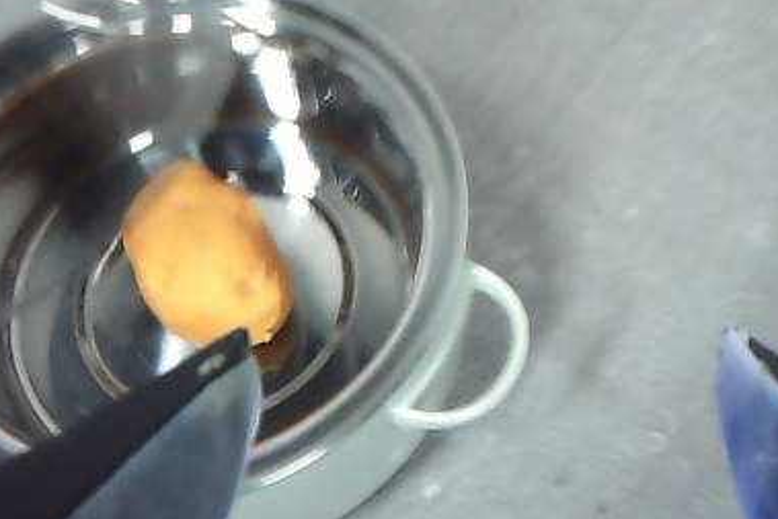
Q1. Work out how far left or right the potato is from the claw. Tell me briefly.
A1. Roughly 0.12 m left.

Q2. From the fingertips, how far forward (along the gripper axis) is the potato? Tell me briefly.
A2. Looks like 0.24 m.

